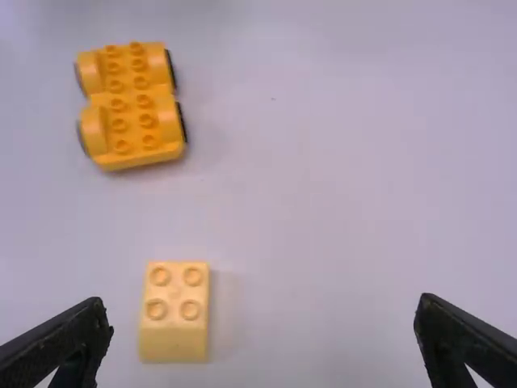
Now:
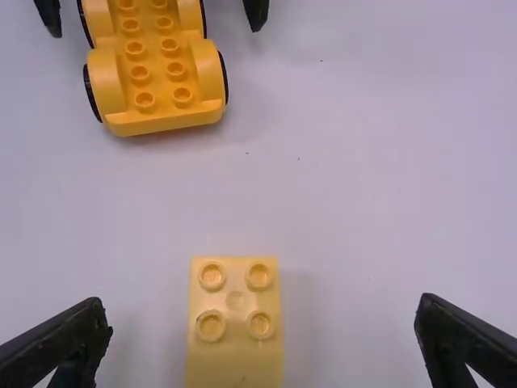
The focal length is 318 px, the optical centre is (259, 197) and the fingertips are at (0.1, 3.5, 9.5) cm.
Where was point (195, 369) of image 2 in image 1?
[144, 337]
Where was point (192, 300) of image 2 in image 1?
[145, 291]
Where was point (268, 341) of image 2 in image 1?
[193, 320]
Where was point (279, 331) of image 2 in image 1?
[203, 314]
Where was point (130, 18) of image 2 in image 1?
[114, 78]
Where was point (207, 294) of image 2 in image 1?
[155, 288]
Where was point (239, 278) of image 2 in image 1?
[178, 276]
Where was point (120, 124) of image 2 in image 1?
[103, 163]
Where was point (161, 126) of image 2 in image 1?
[135, 163]
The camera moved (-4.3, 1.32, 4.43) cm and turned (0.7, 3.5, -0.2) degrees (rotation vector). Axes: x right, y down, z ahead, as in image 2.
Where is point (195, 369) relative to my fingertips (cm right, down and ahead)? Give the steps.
Match in image 1: (144, 337)
Lens distortion: small
With the camera's turn undone = (144, 337) rotated by (-0.7, -3.5, 0.2) degrees = (120, 345)
Disparity in x = 120 - 195 = -75 px
Pixels from centre = 120 - 259 = -139 px
Depth = (focal length · move right - pixels from centre · move ahead) / disparity = (318 · (-4.3) - (-139) · 4.43) / (-75) = (-1367.4 - (-615.77)) / (-75) = -751.63 / (-75) = 10.0 cm
Right of the camera = (x - centre x) · depth / focal length = (195 - 259) · 10.0 / 318 = -2.0 cm
Down from the camera = (y - centre y) · depth / focal length = (369 - 197) · 10.0 / 318 = 5.4 cm
Offset = (right, down, depth) - fingertips = (-2.0, 5.4, 10.0) - (0.1, 3.5, 9.5) = (-2.1, 1.9, 0.5) cm
Would the fingertips close on that exact spot? no
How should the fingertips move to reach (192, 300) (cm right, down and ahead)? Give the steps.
Match in image 1: (145, 291)
Lens distortion: small
With the camera's turn undone = (145, 291) rotated by (-0.7, -3.5, 0.2) degrees = (122, 297)
Disparity in x = 122 - 192 = -70 px
Pixels from centre = 122 - 259 = -137 px
Depth = (focal length · move right - pixels from centre · move ahead) / disparity = (318 · (-4.3) - (-137) · 4.43) / (-70) = (-1367.4 - (-606.91)) / (-70) = -760.49 / (-70) = 10.9 cm
Right of the camera = (x - centre x) · depth / focal length = (192 - 259) · 10.9 / 318 = -2.3 cm
Down from the camera = (y - centre y) · depth / focal length = (300 - 197) · 10.9 / 318 = 3.5 cm
Offset = (right, down, depth) - fingertips = (-2.3, 3.5, 10.9) - (0.1, 3.5, 9.5) = (-2.4, 0.0, 1.4) cm
Would the fingertips close on that exact spot? maybe
